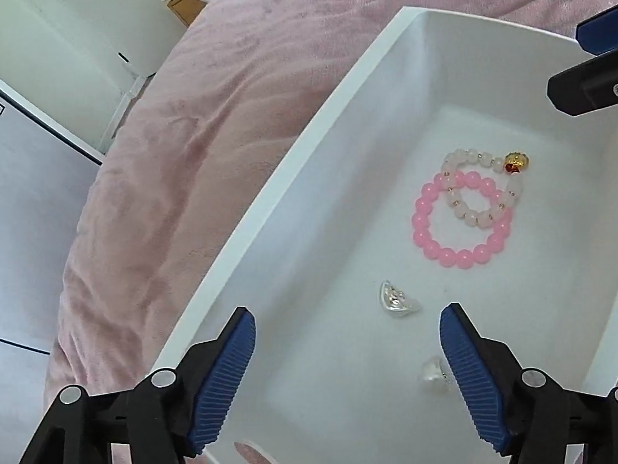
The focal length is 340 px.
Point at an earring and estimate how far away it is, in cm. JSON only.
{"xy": [394, 301], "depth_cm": 22.4}
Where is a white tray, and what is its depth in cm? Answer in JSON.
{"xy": [333, 404], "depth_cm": 20.9}
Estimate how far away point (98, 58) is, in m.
1.637
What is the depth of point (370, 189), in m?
0.233
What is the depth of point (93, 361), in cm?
27.1
